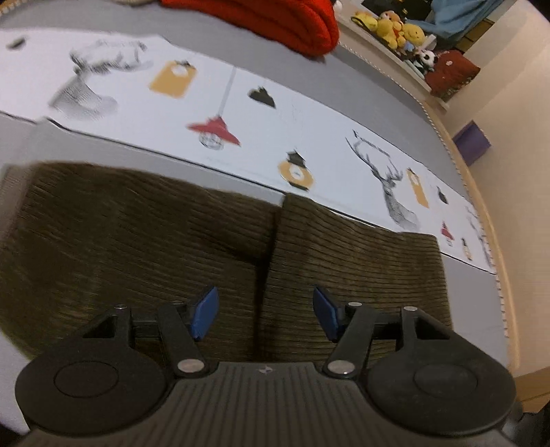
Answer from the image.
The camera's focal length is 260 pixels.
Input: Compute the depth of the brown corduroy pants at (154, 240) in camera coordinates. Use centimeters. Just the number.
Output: 21.8
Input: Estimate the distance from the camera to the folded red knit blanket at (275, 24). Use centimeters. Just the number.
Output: 59.4
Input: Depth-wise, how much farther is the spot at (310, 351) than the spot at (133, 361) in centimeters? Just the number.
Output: 15.6
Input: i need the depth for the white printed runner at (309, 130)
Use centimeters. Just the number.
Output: 46.2
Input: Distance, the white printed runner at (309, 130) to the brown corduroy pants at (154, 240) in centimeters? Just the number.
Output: 36.4
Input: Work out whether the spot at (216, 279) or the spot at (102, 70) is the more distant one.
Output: spot at (102, 70)
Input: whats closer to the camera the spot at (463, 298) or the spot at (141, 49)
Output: spot at (141, 49)
